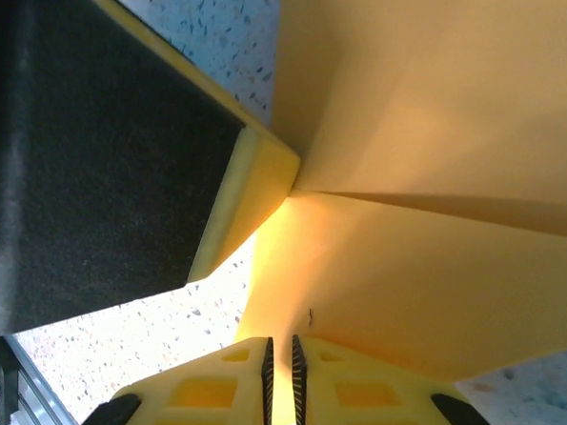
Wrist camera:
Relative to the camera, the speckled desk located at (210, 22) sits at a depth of 112 millimetres.
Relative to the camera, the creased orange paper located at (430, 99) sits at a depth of 80 millimetres.
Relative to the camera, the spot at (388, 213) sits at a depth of 87 millimetres.
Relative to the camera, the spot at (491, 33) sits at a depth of 72 millimetres.
